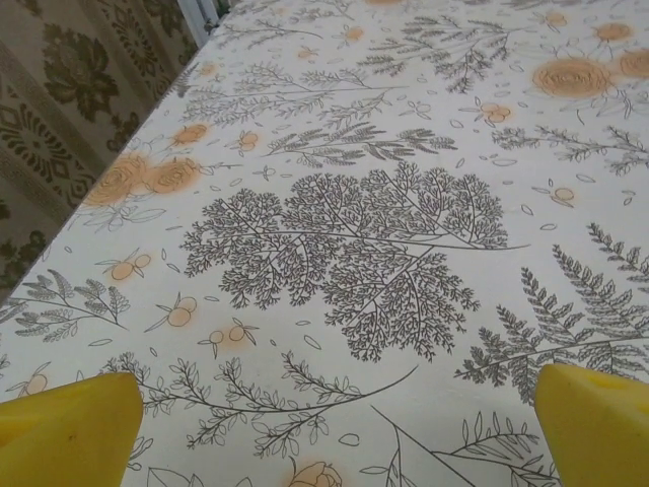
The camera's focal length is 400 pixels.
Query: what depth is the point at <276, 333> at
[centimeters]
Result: 16.4 centimeters
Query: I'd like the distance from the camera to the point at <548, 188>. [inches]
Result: 7.2 inches
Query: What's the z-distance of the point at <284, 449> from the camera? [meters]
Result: 0.137 meters
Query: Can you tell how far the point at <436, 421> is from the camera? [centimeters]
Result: 13.3 centimeters
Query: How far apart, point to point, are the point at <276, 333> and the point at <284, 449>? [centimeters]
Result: 4.4 centimeters
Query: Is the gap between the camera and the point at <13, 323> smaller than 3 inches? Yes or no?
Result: no
